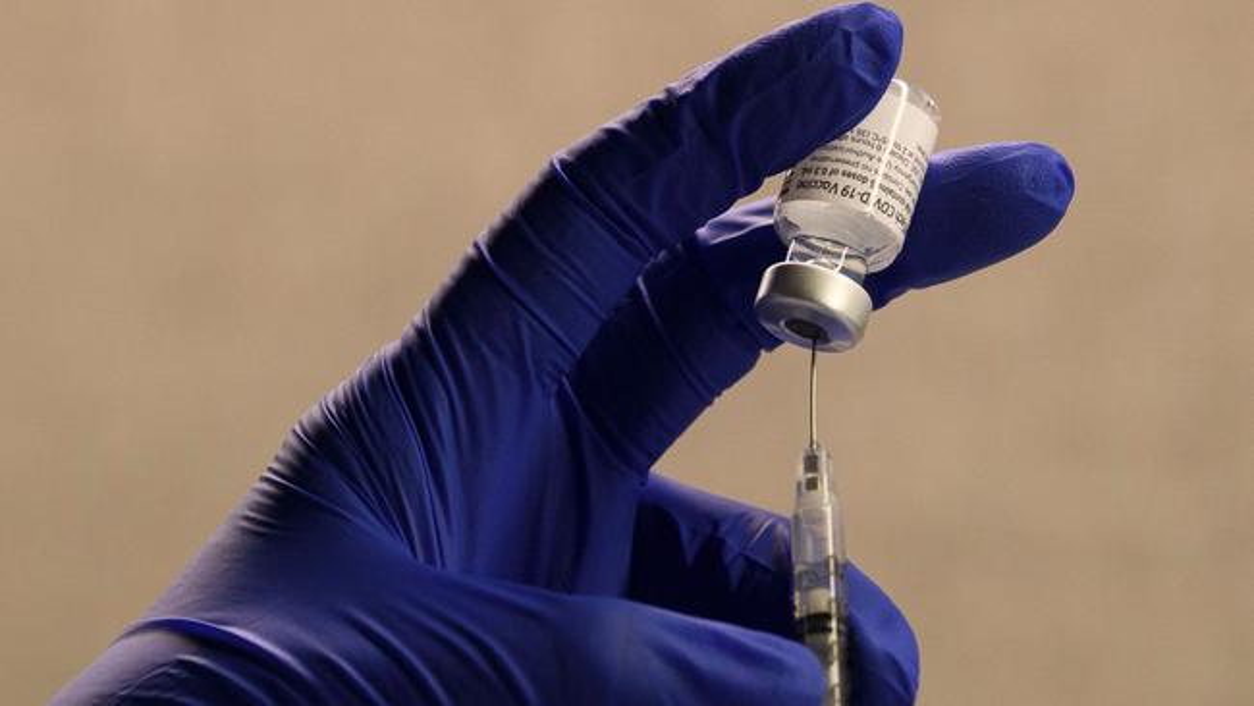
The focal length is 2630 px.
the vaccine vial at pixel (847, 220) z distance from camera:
11.3 in
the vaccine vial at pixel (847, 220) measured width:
0.6 in
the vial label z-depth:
11.2 in
